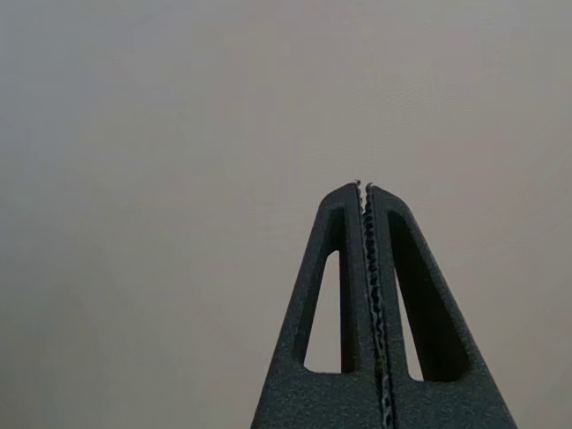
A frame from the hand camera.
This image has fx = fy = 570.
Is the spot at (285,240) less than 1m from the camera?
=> yes
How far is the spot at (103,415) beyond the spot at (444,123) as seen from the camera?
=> roughly 0.290m
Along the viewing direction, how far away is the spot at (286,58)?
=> roughly 0.457m
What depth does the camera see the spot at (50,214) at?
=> roughly 0.574m
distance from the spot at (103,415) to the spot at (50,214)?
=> roughly 0.331m
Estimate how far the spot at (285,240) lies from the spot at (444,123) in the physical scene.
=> roughly 0.190m
